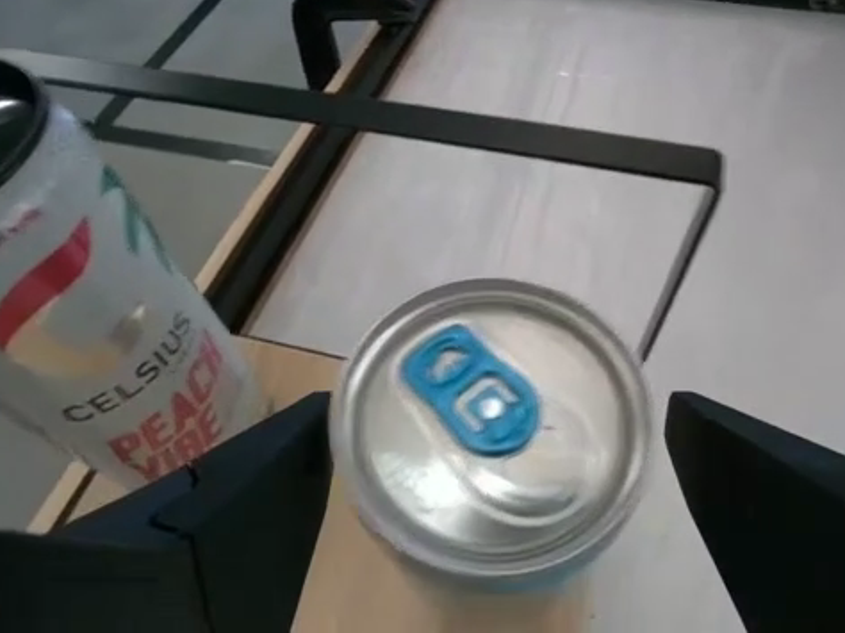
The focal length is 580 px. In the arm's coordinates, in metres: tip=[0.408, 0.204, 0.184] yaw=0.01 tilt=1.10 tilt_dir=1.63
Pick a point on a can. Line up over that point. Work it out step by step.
Can: pixel (41, 305)
Spot straight below the gripper: (502, 419)
Error right in the picture ≈ -0.088 m
Error up in the picture ≈ 0.017 m
Picture right, in the arm's axes = (cos(yaw), sin(yaw)) = (cos(0.01), sin(0.01)) = (1.000, 0.010)
Picture up, in the arm's axes = (-sin(yaw), cos(yaw)) = (-0.010, 1.000)
Move = error right × picture right + error up × picture up = -0.088 × (1.000, 0.010) + 0.017 × (-0.010, 1.000) = (-0.088, 0.016) m
Goal = tip + move = (0.408, 0.204) + (-0.088, 0.016) = (0.320, 0.220) m
Length of the move = √((-0.088)² + 0.016²) = 0.089 m
Already lined up (within 0.02 m)? 0.089 ≥ 0.02, so no
